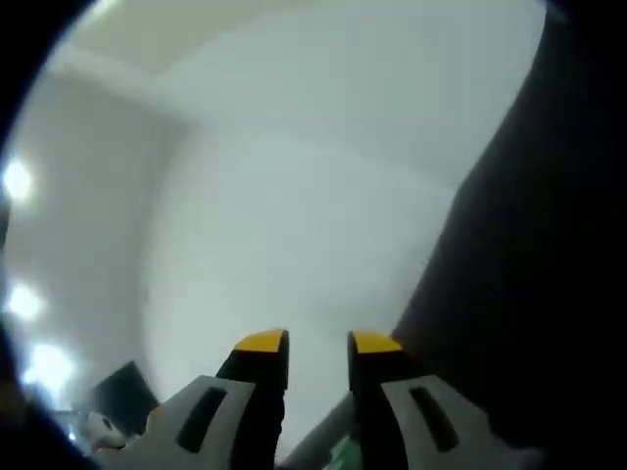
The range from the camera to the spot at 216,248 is 33.4 inches.
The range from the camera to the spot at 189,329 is 35.5 inches.
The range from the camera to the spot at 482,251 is 6.3 inches.
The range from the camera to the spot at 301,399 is 25.5 inches.
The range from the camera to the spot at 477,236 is 7.5 inches.
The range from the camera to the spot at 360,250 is 24.2 inches.
